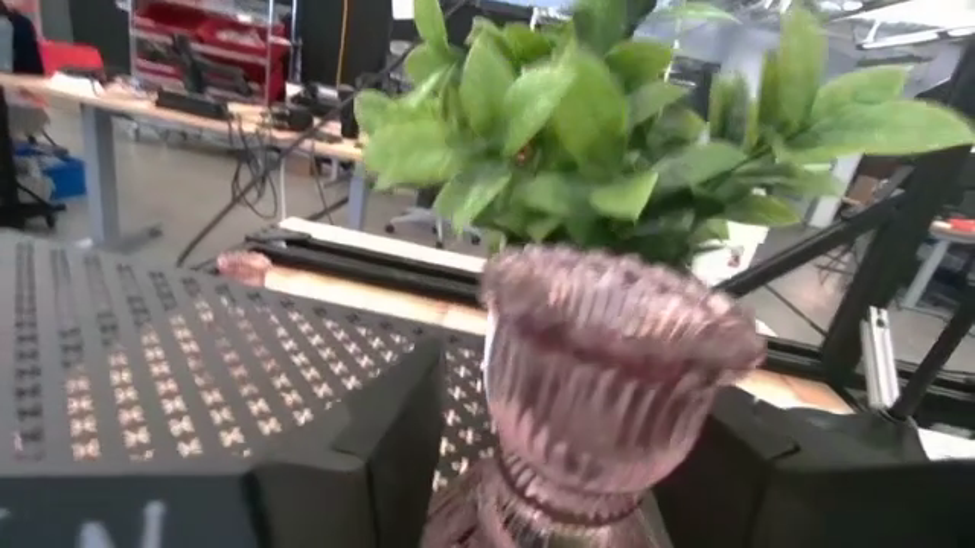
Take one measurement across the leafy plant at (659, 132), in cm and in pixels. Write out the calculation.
True size ≈ 14.5 cm
Edge pixels: (356, 114), (937, 149)
Size in pixels = √((937 - 356)² + (149 - 114)²) = 582 px
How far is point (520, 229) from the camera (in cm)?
12.0
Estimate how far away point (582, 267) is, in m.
0.07
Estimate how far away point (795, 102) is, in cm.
10.9
